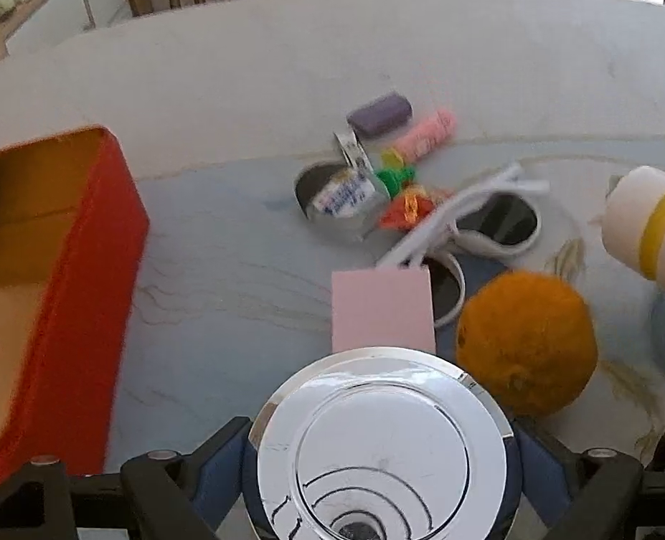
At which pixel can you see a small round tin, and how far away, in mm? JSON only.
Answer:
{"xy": [333, 197], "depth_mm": 269}

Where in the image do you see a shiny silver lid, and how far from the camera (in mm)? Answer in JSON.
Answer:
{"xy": [383, 457], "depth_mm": 129}

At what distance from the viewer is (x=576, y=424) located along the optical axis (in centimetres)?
19.2

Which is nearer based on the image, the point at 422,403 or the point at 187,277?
the point at 422,403

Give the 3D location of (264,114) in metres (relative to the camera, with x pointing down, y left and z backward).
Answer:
(-0.107, 0.048, -0.359)

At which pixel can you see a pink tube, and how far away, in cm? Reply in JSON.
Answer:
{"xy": [427, 131], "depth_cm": 30.5}

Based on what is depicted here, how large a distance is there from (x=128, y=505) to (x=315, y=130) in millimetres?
285

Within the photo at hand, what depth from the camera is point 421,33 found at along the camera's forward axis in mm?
427

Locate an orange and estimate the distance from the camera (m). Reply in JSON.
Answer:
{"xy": [526, 343], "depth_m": 0.169}

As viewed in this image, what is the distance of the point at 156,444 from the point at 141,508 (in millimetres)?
136

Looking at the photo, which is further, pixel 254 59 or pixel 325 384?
pixel 254 59

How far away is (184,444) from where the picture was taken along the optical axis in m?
0.204

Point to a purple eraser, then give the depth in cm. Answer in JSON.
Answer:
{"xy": [379, 112], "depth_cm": 32.4}

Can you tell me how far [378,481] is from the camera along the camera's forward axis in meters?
0.126

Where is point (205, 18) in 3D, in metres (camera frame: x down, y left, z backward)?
(-0.258, 0.134, -0.498)

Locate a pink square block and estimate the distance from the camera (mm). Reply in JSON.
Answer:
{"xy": [381, 308], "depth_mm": 219}

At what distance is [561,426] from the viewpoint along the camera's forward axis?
19.2 centimetres

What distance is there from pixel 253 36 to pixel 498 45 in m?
0.214

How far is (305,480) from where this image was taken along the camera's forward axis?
0.128m

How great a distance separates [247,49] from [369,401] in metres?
0.382

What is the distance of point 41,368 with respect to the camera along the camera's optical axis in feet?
0.545

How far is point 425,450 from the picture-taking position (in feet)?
0.424
